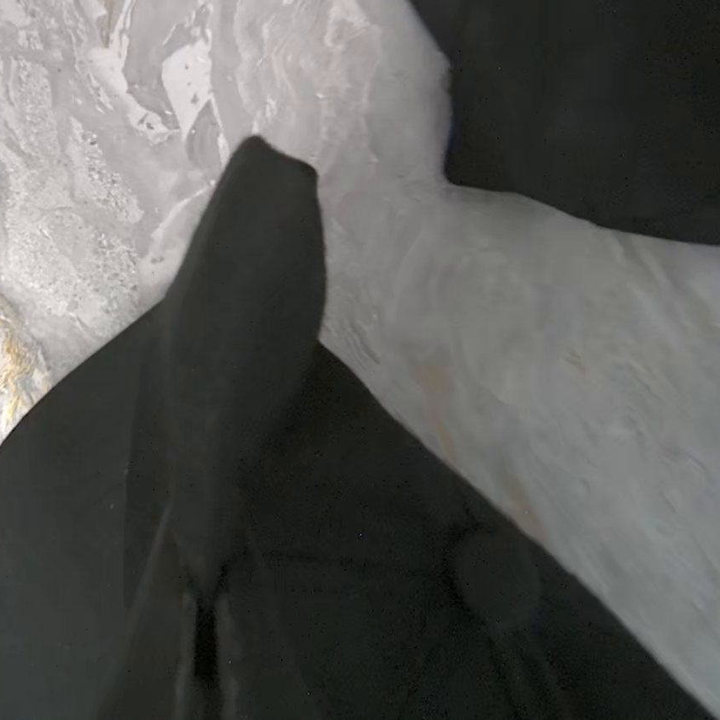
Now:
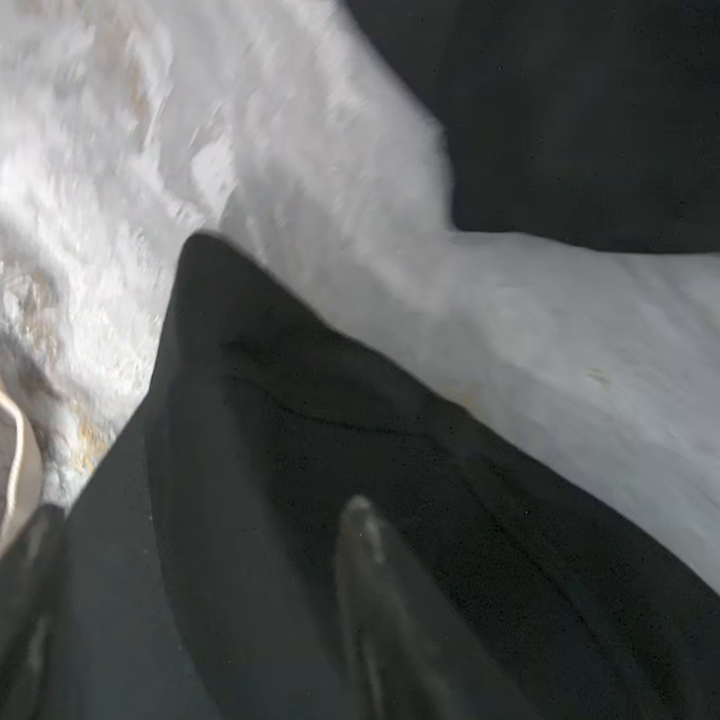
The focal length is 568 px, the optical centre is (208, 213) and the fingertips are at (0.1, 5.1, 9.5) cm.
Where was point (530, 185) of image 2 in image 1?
[542, 143]
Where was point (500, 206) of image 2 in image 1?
[502, 162]
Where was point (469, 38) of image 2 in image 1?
out of view
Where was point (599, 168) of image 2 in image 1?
[635, 134]
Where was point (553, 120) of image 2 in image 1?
[591, 69]
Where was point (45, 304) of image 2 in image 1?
out of view
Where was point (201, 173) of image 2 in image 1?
[171, 79]
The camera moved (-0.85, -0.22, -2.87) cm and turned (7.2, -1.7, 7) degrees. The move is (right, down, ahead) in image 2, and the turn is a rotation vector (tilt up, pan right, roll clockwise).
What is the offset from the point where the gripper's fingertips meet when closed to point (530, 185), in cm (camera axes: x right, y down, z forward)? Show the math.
Same point in image 1: (542, 143)
Lens distortion: small
Corrected for the turn = (542, 143) rotated by (-7.2, 1.7, -7) degrees = (554, 173)
Disparity in x = 554 - 530 = 24 px
Pixels from centre = 554 - 208 = 346 px
Depth = (focal length * move right - pixels from centre * move ahead) / disparity = (568 * (-0.85) - 346 * (-2.87)) / 24 = (-482.8 - (-993.02)) / 24 = 510.22 / 24 = 21.3 cm
Right of the camera = (x - centre x) * depth / focal length = (530 - 208) * 21.3 / 568 = 12.1 cm
Down from the camera = (y - centre y) * depth / focal length = (185 - 213) * 21.3 / 568 = -1.1 cm
Offset = (right, down, depth) - fingertips = (12.1, -1.1, 21.3) - (0.1, 5.1, 9.5) = (12.0, -6.2, 11.8) cm
Would closing now pinch that exact spot? no
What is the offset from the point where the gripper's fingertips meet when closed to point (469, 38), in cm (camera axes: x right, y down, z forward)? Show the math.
Same point in image 1: out of view, so can't triangulate
Estimated depth ~ 22.5 cm
Right of the camera ~ 10.4 cm
Down from the camera ~ -6.5 cm
Offset = (right, down, depth) - fingertips = (10.4, -6.5, 22.5) - (0.1, 5.1, 9.5) = (10.3, -11.6, 13.0) cm
Would closing now pinch that exact spot? no
